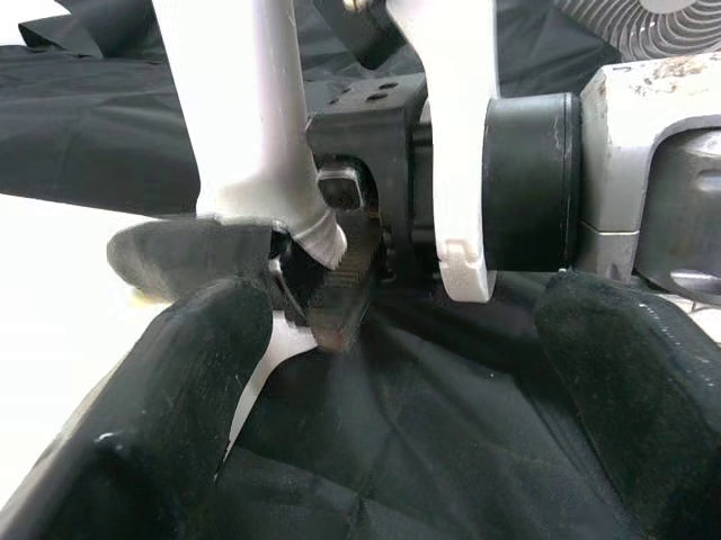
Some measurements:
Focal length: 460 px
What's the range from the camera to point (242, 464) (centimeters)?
Roughly 14.6 centimeters.
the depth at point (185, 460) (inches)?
I'd estimate 2.5 inches.
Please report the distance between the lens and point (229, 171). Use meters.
0.140 meters or so.
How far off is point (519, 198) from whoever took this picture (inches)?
It's about 4.0 inches away.
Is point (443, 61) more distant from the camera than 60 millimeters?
Yes
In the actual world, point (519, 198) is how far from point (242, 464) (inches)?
It's about 4.6 inches.
